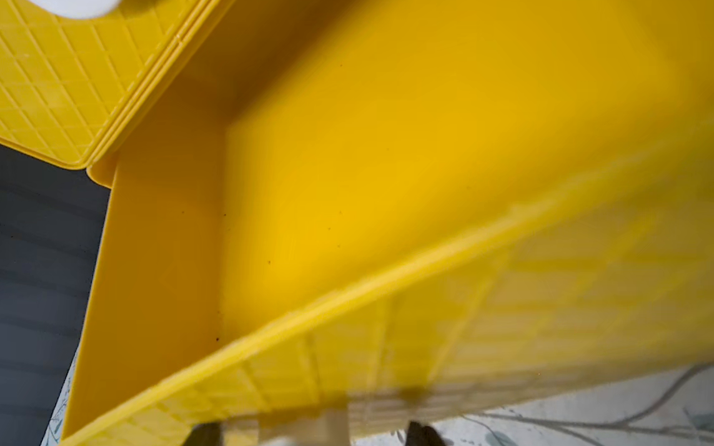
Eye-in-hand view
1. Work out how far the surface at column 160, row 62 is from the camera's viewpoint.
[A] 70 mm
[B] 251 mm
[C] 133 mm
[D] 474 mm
[C] 133 mm
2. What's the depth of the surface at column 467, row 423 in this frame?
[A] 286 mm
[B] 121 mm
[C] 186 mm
[C] 186 mm
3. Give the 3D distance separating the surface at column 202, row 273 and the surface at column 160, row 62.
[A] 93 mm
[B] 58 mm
[A] 93 mm
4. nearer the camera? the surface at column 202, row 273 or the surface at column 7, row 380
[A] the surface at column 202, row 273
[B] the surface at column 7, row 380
[A] the surface at column 202, row 273
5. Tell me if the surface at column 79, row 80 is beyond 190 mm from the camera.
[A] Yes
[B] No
[B] No
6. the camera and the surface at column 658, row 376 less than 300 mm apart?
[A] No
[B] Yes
[B] Yes
